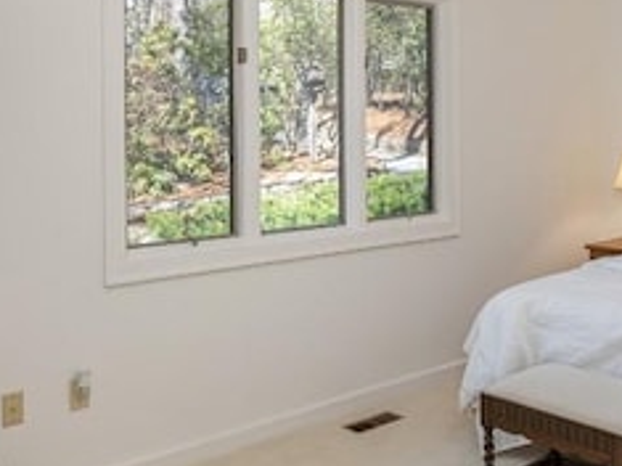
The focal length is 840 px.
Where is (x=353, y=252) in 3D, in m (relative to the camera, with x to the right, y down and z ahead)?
(0.22, 0.09, 4.07)

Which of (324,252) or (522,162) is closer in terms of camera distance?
(324,252)

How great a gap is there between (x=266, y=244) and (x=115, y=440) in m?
0.96

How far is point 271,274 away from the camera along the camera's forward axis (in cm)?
381

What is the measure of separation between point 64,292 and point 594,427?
194 cm

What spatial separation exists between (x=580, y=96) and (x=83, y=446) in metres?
3.42

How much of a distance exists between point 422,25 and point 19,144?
2145mm

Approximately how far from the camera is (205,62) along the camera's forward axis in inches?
144

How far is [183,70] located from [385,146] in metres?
1.15

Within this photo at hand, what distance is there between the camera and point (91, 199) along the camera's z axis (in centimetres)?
331

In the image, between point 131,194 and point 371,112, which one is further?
point 371,112

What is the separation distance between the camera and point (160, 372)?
354cm

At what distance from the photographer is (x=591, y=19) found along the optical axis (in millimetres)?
5063

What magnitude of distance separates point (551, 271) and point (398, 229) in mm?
1320

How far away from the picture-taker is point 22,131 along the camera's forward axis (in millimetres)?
3150

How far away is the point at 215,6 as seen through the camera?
144 inches

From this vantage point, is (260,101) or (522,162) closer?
(260,101)

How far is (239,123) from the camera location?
373 cm

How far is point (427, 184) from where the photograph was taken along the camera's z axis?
14.7 feet

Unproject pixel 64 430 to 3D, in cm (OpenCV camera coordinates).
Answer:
(-85, 70, 334)

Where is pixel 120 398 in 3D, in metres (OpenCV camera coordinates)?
(-0.69, 0.62, 3.46)
